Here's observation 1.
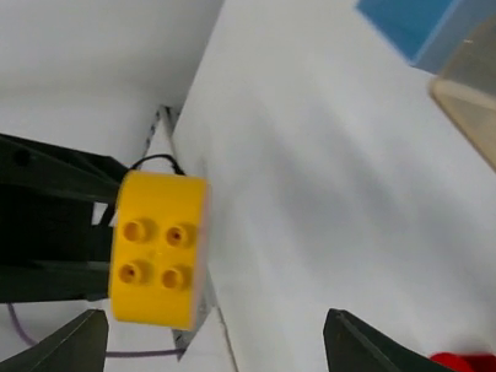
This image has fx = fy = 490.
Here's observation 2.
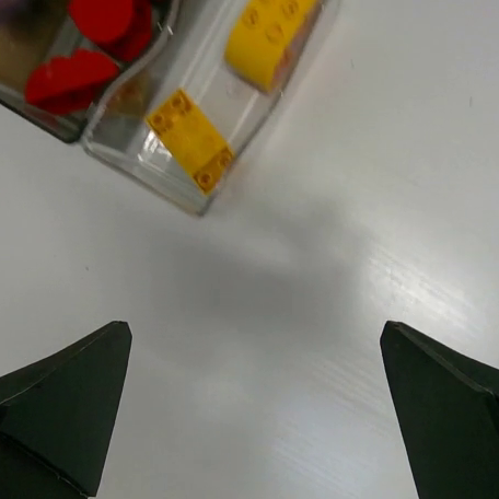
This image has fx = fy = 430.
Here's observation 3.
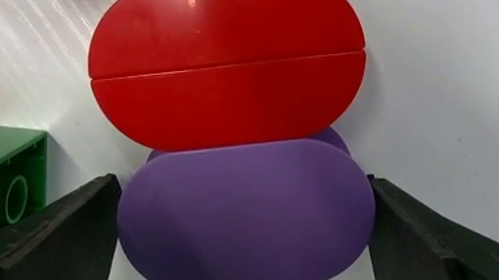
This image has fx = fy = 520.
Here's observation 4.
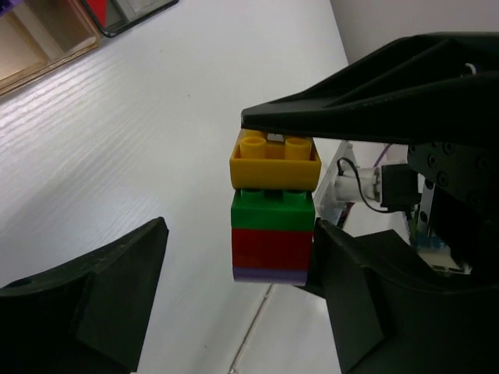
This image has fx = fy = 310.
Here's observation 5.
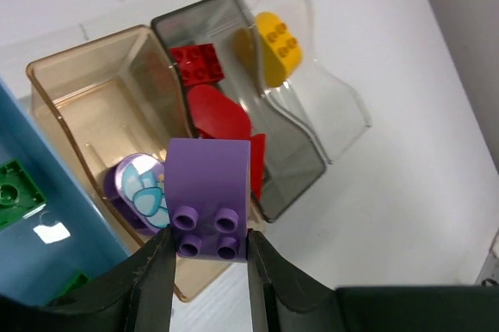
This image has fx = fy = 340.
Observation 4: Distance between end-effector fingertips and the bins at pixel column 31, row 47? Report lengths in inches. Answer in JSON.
{"answer_in": 8.0}
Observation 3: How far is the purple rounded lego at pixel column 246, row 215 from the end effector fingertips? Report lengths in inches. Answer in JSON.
{"answer_in": 1.2}
